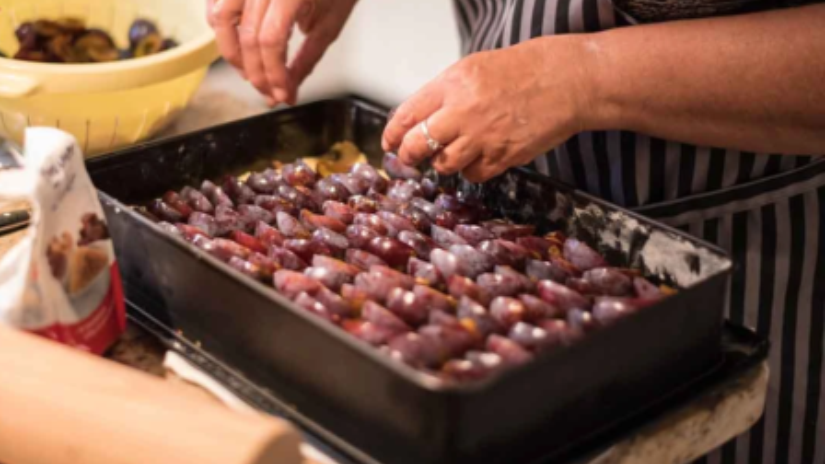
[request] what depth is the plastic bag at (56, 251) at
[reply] 113.1 cm
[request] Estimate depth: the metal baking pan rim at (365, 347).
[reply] 103.5 cm
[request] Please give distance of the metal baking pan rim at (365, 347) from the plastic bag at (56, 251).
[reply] 24.1 cm
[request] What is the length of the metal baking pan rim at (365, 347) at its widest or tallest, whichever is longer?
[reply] 38.4 cm
